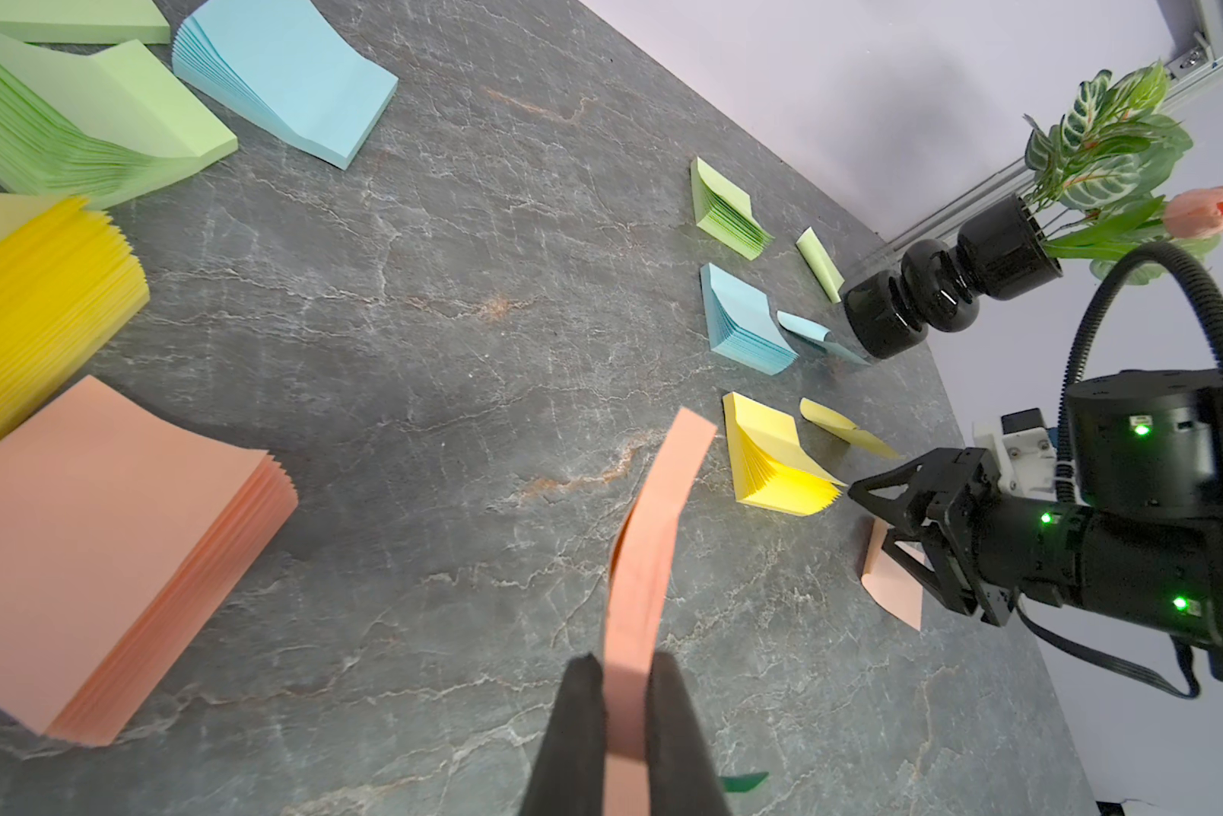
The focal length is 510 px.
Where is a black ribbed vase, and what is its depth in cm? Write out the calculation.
Location: (998, 262)
Edges: (925, 240), (970, 324)
Span in the image = sqrt((970 - 925)^2 + (324 - 240)^2) = 95 px
Physical span ≈ 9.6 cm
Depth = focal length * physical span / span in the image = 510 * 9.6 / 95 = 51.5 cm
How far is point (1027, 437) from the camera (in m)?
0.336
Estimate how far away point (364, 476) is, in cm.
21.7
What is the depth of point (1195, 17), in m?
0.589
